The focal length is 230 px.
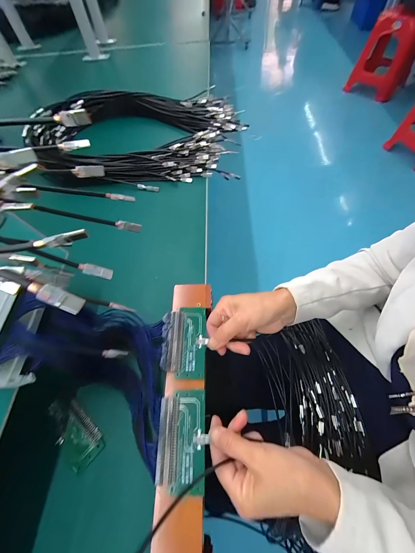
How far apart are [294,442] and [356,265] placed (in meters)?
0.275

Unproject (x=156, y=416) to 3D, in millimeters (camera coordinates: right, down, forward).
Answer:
(-60, 165, 273)

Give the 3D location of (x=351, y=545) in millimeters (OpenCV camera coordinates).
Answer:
(122, 227, 196)

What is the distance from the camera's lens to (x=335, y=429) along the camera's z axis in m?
0.343

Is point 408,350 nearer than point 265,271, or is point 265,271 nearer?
point 408,350

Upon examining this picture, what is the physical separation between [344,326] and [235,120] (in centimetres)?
56.5

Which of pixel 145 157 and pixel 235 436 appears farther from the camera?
pixel 145 157

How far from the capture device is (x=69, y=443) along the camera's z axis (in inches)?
10.71

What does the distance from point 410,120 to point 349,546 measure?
2192mm

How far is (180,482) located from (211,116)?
27.89 inches

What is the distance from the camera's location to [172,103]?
0.630 metres

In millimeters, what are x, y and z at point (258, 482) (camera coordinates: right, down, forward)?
(48, 197, 221)

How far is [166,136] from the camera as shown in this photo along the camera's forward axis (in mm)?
641

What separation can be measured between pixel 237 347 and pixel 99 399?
0.187 m

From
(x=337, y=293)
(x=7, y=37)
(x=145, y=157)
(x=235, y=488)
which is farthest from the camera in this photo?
(x=7, y=37)

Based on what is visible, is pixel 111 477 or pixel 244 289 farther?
pixel 244 289

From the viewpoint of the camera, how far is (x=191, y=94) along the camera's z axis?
101.1 cm

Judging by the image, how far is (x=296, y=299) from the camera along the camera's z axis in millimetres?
306

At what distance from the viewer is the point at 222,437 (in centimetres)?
25.3

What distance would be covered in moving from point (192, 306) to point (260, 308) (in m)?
0.105

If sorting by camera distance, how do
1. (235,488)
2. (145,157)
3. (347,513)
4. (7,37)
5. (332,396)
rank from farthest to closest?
(7,37) > (145,157) > (332,396) > (235,488) > (347,513)

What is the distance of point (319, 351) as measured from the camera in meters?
0.406

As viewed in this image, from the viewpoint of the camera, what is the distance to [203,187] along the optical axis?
1.696ft
